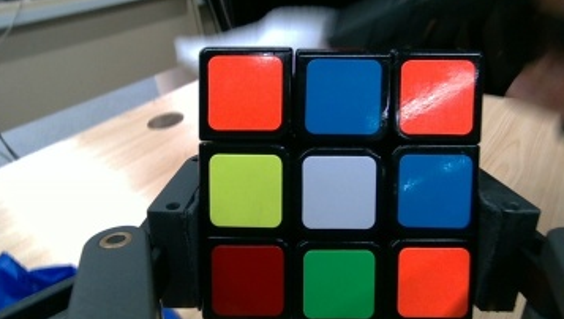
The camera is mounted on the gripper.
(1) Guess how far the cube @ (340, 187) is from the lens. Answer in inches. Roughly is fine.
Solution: 3 inches
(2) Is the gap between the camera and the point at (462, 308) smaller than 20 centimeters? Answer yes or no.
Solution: yes
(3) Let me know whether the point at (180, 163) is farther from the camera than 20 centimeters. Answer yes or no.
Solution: yes
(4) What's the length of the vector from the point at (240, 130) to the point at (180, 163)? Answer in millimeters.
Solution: 317 millimeters
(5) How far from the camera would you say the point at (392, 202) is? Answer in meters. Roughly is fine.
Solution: 0.07 meters
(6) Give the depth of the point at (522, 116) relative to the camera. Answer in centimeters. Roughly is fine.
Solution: 38 centimeters
